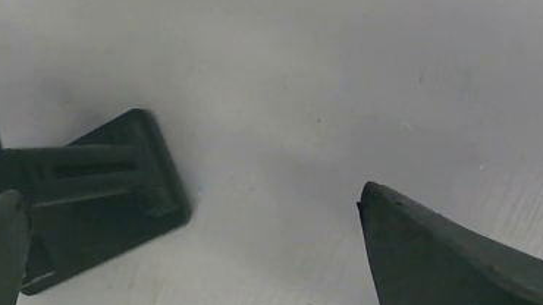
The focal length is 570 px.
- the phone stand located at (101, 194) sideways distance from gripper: Left by 1.7 inches
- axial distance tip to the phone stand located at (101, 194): 2.5 inches
